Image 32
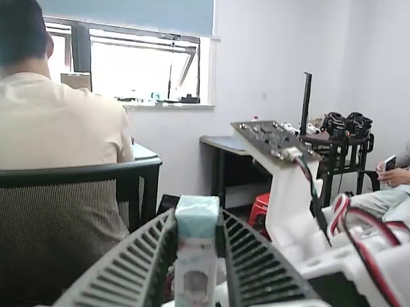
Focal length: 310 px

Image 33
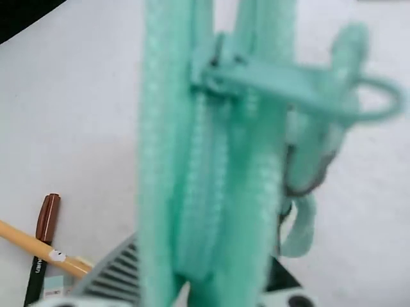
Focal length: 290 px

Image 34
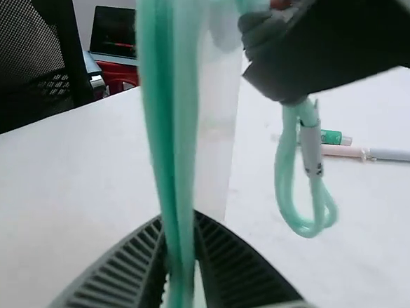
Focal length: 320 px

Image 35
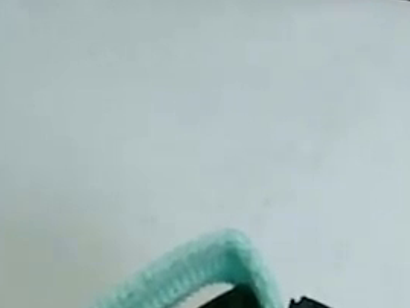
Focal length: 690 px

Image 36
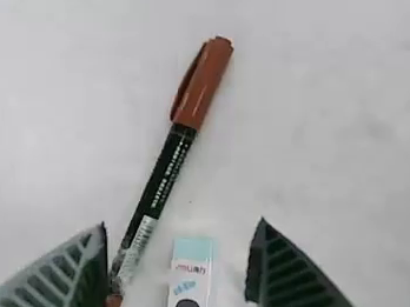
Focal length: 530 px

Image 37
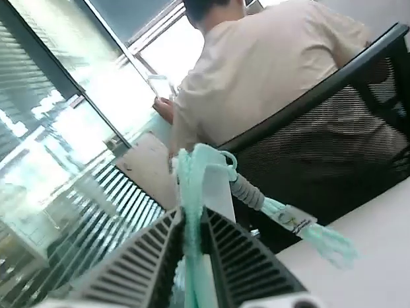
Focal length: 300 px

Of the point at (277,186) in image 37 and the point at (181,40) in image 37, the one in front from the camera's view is the point at (277,186) in image 37.
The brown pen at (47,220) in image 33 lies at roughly 23 centimeters from the camera.
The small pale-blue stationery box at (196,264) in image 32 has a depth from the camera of 13 centimeters.
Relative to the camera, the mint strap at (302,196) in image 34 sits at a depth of 30 centimeters.
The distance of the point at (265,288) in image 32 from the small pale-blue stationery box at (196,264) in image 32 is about 5 centimeters.
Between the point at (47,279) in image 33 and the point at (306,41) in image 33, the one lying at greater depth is the point at (306,41) in image 33.
